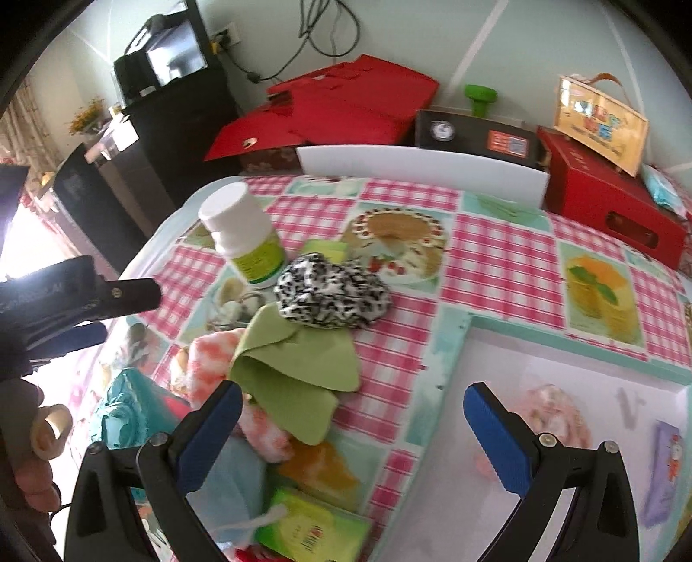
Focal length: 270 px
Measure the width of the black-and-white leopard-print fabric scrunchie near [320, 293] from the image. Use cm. 5.1 centimeters, roughly.
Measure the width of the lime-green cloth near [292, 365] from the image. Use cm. 6.7 centimeters, roughly.
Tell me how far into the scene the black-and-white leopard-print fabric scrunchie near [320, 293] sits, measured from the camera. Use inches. Maybe 7.4 inches.
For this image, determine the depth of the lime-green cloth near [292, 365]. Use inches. The camera is 6.6 inches from the lime-green cloth near [292, 365].
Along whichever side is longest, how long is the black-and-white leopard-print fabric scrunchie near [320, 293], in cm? It's about 9.1 centimeters long.
